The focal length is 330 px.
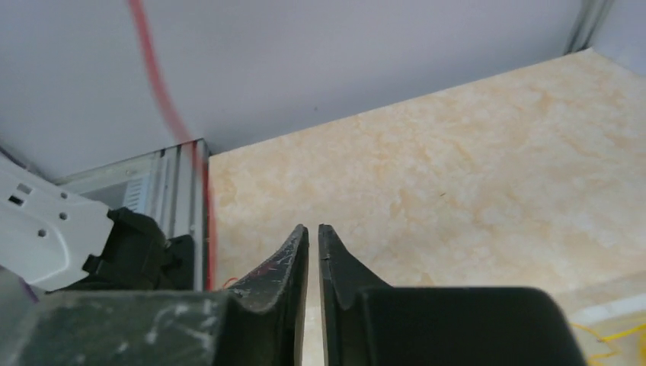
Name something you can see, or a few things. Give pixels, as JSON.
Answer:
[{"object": "red wire", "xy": [164, 94]}]

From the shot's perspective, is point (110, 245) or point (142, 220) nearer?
point (110, 245)

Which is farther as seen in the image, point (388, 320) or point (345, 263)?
point (345, 263)

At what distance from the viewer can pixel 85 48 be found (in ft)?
1.474

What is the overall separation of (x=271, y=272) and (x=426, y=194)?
0.378 m

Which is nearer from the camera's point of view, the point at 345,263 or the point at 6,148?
the point at 345,263

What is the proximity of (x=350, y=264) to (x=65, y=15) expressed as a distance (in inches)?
20.68

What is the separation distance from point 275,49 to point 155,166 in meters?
0.284

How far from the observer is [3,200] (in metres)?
0.219

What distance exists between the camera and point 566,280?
0.336 m

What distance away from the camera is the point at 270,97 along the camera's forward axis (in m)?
0.569

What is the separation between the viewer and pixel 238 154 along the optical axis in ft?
1.818

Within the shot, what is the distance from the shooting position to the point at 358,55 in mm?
548

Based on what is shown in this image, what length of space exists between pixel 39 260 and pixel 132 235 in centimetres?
6.8

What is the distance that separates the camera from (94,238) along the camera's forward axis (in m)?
0.268

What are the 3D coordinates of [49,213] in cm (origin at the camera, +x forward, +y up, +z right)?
(24.3, -2.1, -20.4)

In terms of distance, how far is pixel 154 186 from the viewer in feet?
1.741

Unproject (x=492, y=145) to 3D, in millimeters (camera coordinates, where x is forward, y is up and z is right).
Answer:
(473, 58, 244)
